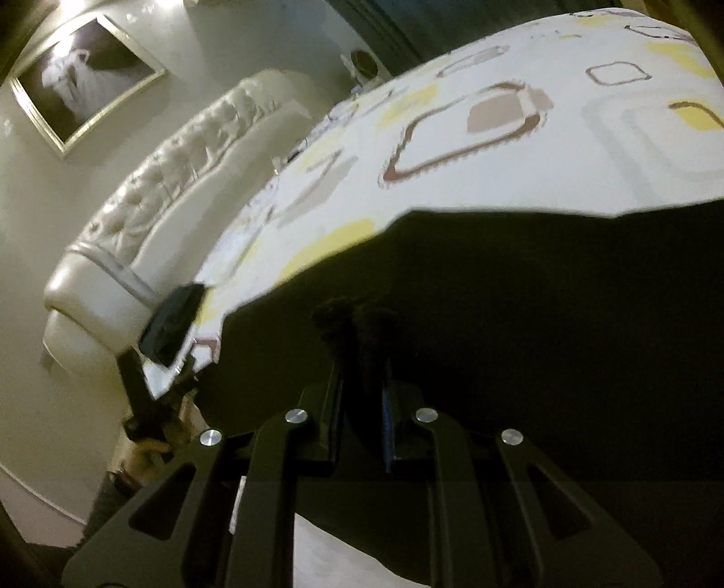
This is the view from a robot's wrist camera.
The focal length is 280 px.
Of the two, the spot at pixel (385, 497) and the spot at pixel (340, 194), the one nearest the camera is the spot at pixel (385, 497).
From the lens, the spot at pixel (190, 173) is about 0.970 meters away.
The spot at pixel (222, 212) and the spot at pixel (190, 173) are 0.261 meters apart.
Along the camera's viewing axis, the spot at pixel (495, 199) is 0.209 meters out.
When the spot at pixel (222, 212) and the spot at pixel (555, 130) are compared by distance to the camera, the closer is the spot at pixel (555, 130).
